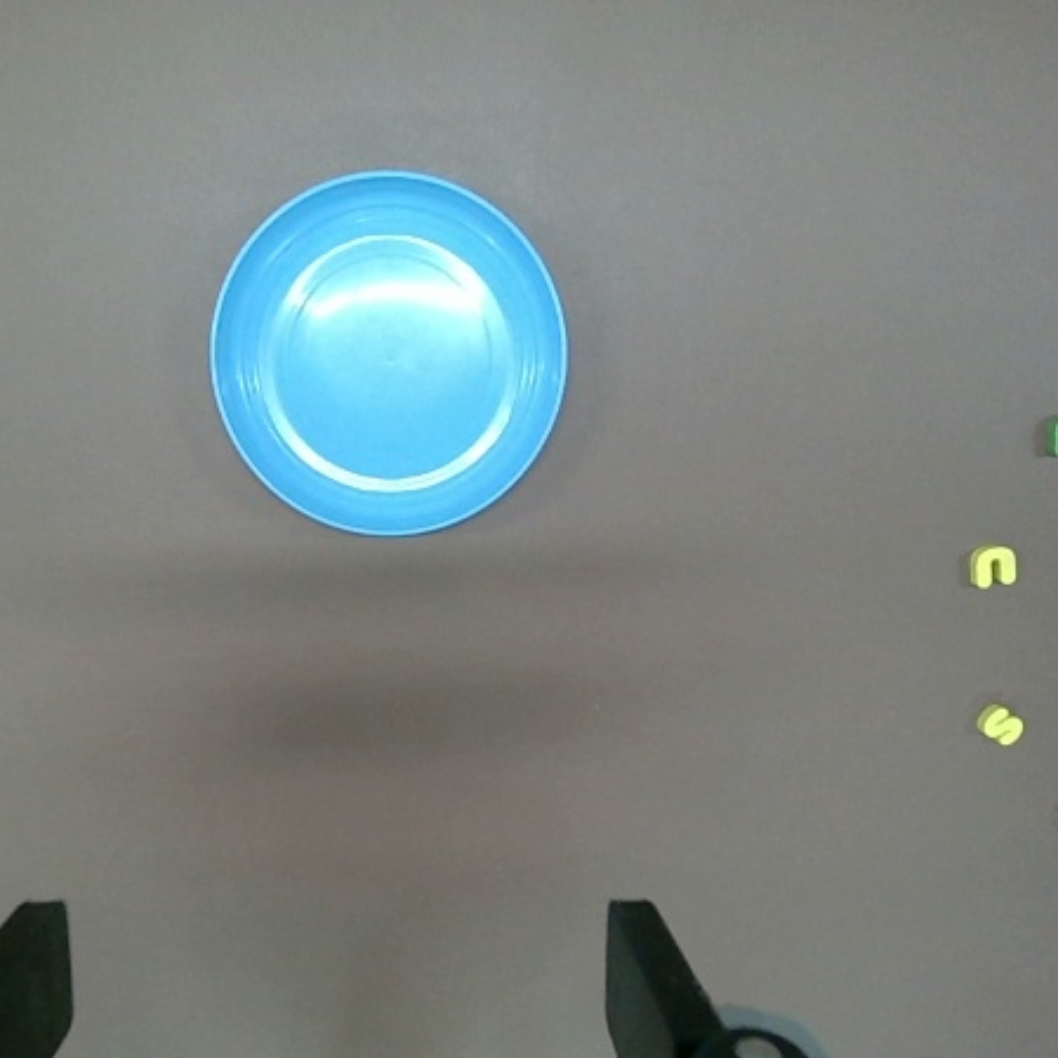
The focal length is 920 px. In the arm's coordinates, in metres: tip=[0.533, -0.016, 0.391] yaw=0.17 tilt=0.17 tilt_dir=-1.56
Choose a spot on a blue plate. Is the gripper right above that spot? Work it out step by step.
Blue plate: at (387, 319)
Spot straight below the gripper: (396, 519)
Gap right in the picture ~ -0.002 m
Gap up in the picture ~ 0.112 m
Picture right, in the arm's axes = (cos(yaw), sin(yaw)) = (cos(0.17), sin(0.17)) = (0.986, 0.169)
Picture up, in the arm's axes = (-sin(yaw), cos(yaw)) = (-0.169, 0.986)
Move = gap right * picture right + gap up * picture up = -0.002 * (0.986, 0.169) + 0.112 * (-0.169, 0.986) = (-0.021, 0.110) m
Target = tip + move = (0.533, -0.016) + (-0.021, 0.110) = (0.512, 0.094) m
Distance to move = sqrt((-0.021)**2 + 0.110**2) = 0.112 m
Lined up (within 0.02 m)? 0.112 >= 0.02, so no
